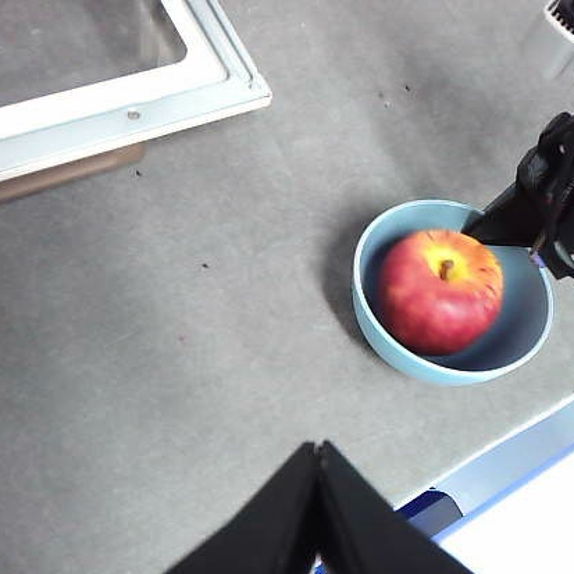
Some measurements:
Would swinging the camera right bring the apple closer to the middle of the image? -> yes
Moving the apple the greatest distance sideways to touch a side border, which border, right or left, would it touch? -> left
